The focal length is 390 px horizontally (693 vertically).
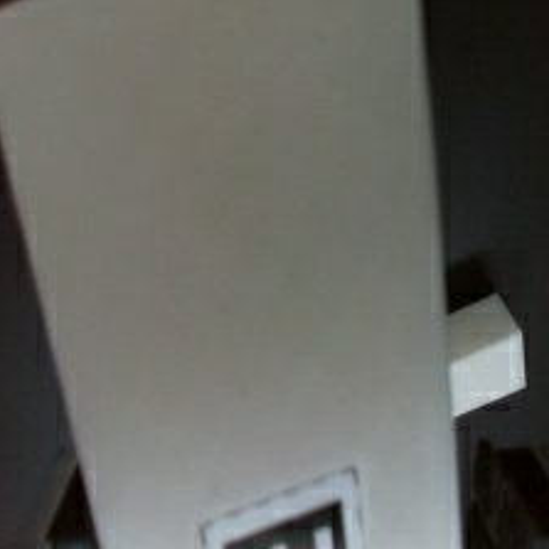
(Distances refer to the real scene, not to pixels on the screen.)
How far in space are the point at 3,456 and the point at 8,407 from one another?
0.03 m

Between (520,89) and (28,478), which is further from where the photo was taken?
(28,478)

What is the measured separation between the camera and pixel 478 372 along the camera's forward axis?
21.6 centimetres

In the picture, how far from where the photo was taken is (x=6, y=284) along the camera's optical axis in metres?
0.25

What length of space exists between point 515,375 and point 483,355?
0.78 inches

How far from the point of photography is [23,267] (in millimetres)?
245

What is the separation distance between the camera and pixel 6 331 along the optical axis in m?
0.26

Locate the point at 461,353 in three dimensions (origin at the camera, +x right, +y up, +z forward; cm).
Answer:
(10.5, -2.5, 21.8)

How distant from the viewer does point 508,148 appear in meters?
0.22

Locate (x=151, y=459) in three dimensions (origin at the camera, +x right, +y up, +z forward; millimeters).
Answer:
(-21, -17, 66)

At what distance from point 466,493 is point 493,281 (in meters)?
0.09

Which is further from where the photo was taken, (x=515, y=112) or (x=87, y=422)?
(x=515, y=112)

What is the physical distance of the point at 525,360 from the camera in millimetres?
247

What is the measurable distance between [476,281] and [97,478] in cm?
23.0

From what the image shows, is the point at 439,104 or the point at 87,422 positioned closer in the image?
the point at 87,422

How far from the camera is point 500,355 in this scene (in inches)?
8.42

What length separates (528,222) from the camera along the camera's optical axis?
22.8 centimetres

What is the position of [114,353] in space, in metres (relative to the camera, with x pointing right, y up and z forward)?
(-0.025, -0.007, 0.062)

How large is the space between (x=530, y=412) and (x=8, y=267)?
13.32 inches

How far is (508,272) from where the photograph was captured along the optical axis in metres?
0.23

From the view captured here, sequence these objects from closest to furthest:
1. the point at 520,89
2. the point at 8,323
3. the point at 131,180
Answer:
1. the point at 131,180
2. the point at 520,89
3. the point at 8,323

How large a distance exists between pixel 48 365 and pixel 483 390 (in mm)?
270

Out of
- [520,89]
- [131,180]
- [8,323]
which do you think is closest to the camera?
[131,180]
